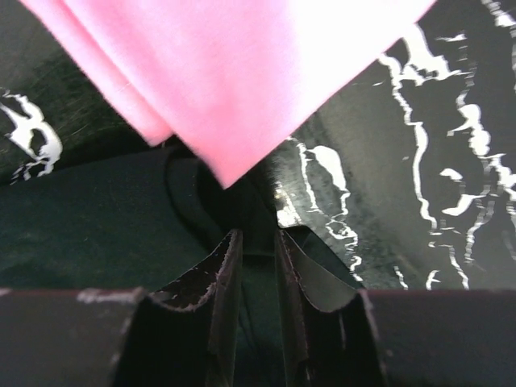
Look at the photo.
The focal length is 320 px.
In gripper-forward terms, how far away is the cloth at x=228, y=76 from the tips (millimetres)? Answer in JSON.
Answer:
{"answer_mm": 24}
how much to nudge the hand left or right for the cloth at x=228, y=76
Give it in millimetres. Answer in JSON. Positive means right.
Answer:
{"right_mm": -10}
